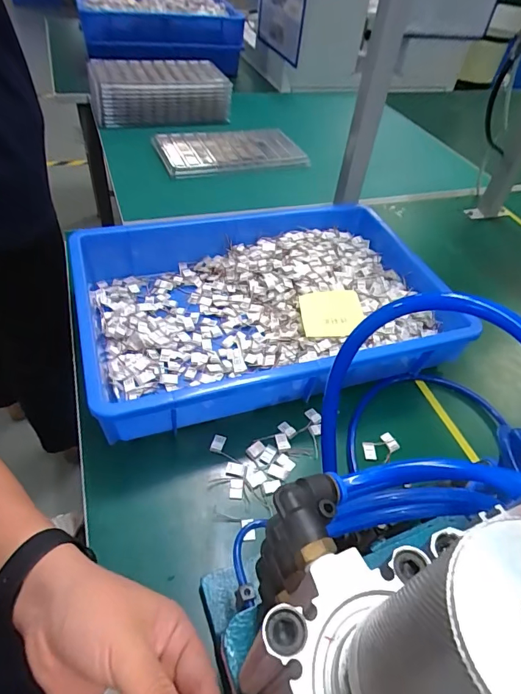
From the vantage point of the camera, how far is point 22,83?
65.8 cm

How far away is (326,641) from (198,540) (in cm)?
29.7

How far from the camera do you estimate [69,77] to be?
4.066ft

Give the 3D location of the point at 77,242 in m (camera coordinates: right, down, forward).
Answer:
(-0.227, -0.129, 0.535)

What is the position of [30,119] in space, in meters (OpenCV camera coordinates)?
(-0.362, -0.359, 0.681)

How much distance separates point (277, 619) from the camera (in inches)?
4.51

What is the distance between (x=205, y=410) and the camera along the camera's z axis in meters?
0.435

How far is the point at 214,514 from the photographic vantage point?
401mm

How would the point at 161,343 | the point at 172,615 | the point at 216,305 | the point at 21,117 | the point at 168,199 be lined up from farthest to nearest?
1. the point at 168,199
2. the point at 21,117
3. the point at 216,305
4. the point at 161,343
5. the point at 172,615

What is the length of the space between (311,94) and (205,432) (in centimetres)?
115.6

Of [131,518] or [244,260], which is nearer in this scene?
[131,518]

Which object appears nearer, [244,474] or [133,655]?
[133,655]

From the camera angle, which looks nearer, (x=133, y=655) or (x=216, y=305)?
(x=133, y=655)

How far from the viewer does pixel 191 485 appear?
16.48 inches

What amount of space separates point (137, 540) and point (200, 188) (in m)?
0.713

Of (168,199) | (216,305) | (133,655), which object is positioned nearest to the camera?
(133,655)

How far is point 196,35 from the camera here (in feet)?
3.710

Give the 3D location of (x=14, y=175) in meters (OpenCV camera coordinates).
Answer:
(-0.381, -0.266, 0.669)

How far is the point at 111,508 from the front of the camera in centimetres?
40.0

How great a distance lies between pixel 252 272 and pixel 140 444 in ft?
0.939

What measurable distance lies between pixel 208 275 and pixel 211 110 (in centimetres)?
53.8

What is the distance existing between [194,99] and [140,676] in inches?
39.07

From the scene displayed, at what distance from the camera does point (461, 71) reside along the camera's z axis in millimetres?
1347
